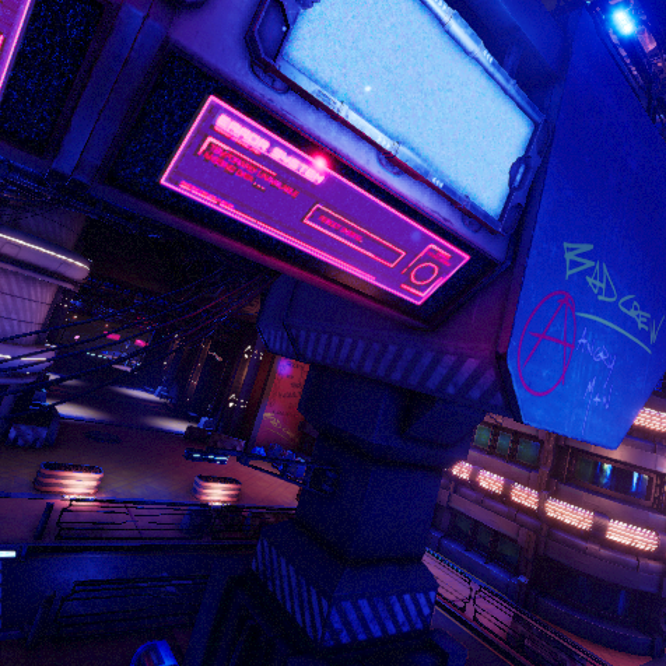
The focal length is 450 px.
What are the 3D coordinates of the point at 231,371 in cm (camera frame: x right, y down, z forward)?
(-857, 312, 3941)

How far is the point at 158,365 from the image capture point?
55.8 meters

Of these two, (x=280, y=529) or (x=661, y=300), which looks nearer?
(x=661, y=300)

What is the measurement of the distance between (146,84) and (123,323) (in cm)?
6677

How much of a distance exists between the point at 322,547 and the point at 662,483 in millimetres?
17740

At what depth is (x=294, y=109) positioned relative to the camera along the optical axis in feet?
12.8

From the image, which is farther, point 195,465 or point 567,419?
point 195,465

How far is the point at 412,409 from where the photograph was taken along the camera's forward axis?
8.78m

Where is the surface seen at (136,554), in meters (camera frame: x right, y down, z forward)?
(-6.47, 7.28, 16.09)

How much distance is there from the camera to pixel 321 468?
32.9 ft

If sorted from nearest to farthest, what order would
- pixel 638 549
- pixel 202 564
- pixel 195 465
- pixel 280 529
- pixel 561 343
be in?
pixel 561 343 → pixel 280 529 → pixel 202 564 → pixel 638 549 → pixel 195 465

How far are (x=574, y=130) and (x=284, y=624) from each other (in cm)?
981

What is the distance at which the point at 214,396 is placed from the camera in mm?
40542

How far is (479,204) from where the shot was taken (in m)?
5.13

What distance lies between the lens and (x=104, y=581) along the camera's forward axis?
11.4m

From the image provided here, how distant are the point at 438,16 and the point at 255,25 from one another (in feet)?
6.57

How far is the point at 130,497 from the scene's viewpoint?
20208 mm

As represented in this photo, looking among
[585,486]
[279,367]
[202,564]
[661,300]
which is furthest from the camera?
[279,367]

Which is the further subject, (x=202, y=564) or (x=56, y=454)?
(x=56, y=454)

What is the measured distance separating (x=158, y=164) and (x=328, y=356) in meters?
6.12

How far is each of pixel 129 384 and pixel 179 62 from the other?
5286 cm

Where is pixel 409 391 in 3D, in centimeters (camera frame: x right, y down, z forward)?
(152, 111, 888)

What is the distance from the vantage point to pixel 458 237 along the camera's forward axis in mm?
5380
